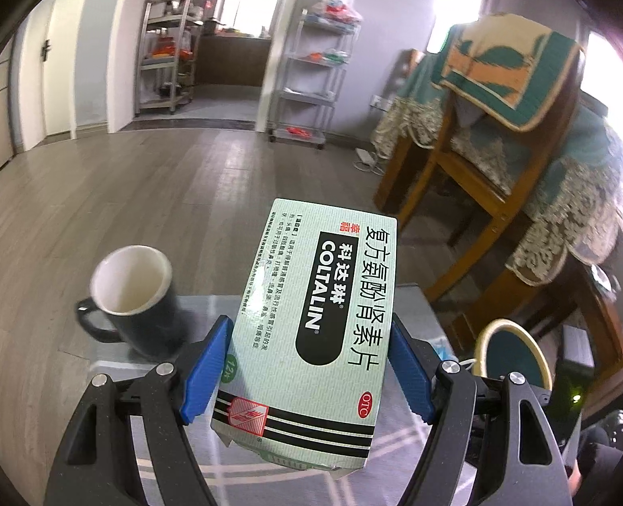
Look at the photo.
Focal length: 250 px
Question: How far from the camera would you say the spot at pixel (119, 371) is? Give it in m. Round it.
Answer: approximately 0.20m

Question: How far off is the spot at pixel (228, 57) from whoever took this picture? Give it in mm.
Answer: approximately 2250mm

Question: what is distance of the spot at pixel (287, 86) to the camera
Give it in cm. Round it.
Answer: approximately 128cm

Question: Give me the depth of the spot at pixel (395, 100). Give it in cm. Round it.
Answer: approximately 79cm

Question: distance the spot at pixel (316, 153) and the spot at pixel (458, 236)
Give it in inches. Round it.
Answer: approximately 36in

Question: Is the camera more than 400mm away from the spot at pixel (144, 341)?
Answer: no

